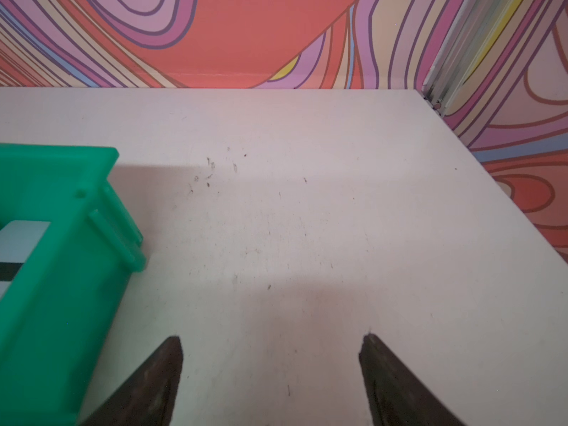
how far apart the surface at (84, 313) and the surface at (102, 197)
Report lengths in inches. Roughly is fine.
2 inches
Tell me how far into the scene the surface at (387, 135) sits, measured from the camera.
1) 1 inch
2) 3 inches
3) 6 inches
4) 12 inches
4
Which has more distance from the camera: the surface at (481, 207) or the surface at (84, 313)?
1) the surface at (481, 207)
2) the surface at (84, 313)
1
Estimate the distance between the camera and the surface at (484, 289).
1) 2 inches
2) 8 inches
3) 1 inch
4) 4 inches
2
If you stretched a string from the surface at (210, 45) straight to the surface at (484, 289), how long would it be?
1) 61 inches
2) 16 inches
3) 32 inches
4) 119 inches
2
